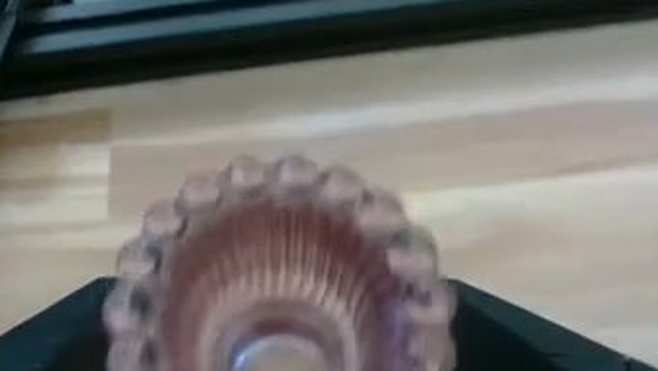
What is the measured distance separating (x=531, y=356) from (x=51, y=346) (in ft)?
0.20

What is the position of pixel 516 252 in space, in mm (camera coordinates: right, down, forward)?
(49, 18, 177)

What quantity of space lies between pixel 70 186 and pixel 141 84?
0.04 meters

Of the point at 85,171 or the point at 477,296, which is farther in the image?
the point at 85,171

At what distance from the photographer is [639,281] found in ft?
0.57

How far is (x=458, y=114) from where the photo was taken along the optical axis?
0.658 feet

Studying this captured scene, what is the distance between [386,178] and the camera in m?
0.19

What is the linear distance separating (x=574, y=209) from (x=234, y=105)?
103mm

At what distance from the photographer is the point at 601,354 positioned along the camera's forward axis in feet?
0.27

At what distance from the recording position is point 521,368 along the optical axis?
84 mm

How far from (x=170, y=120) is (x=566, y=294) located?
12.3 centimetres

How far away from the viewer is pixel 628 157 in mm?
195

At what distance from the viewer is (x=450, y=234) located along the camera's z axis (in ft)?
0.59

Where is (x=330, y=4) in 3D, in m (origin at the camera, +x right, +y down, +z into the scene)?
(0.000, -0.059, 0.207)

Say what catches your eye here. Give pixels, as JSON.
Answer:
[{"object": "pink glass holder", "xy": [273, 333]}]

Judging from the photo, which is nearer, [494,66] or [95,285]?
[95,285]

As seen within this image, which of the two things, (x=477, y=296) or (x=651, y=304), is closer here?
(x=477, y=296)

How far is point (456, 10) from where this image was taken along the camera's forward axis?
21.1 cm
